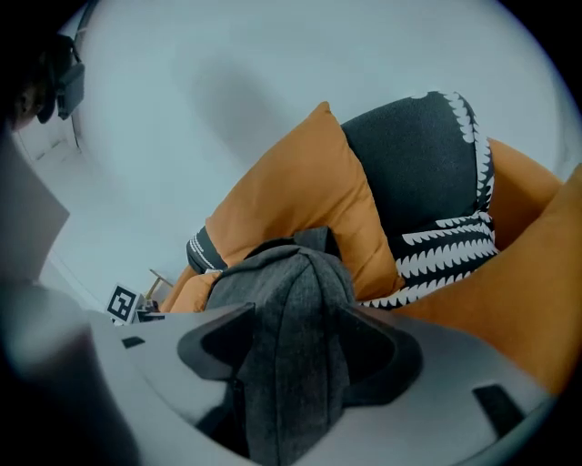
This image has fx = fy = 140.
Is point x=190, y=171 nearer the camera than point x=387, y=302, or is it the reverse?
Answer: point x=387, y=302
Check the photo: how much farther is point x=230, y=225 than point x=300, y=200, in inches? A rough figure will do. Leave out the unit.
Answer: 4
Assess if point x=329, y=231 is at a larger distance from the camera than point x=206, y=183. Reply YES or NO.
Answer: NO
